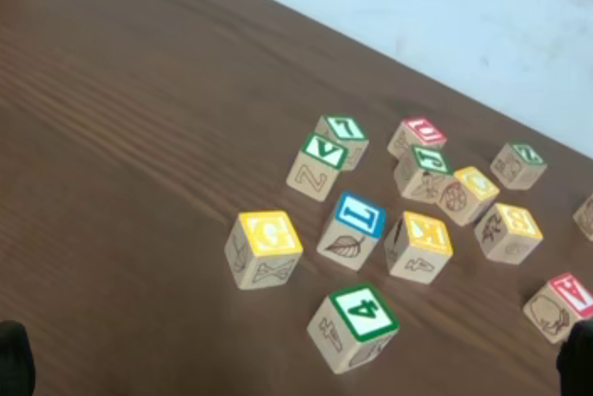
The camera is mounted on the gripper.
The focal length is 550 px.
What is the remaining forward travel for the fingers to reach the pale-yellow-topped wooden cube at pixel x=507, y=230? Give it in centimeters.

25.0 centimeters

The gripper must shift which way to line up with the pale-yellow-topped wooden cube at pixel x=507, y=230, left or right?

right

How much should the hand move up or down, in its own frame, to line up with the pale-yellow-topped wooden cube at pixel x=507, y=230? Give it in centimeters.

down: 13.9 centimeters

